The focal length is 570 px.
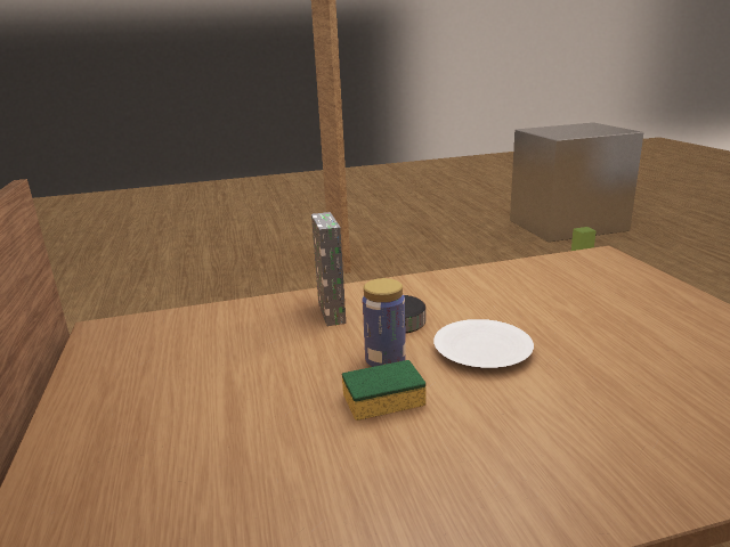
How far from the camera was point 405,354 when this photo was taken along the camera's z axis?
848mm

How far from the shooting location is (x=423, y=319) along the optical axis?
0.947 m

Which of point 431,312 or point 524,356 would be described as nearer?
point 524,356

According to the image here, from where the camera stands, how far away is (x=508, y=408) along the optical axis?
0.738 metres

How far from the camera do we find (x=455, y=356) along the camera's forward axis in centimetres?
84.3

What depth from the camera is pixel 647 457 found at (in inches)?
25.33

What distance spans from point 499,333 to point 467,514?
0.379m

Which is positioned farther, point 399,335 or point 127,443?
point 399,335

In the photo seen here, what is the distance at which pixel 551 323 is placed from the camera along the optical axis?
0.949 m

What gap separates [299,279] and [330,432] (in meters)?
2.232

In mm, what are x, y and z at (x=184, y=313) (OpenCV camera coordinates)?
(-331, 74, 1043)

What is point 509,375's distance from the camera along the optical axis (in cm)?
81.0

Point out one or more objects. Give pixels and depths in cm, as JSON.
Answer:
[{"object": "box", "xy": [329, 268], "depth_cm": 93.4}, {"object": "plate", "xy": [484, 343], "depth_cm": 88.8}, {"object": "sponge", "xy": [383, 390], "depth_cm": 72.7}, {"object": "jar", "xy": [383, 321], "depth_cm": 80.0}]

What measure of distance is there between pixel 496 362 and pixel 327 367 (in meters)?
0.248

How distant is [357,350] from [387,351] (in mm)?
87

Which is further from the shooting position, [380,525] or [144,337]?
[144,337]

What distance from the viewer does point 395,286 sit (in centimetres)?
80.6

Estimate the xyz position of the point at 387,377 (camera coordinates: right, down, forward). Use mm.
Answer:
(29, 138, 753)
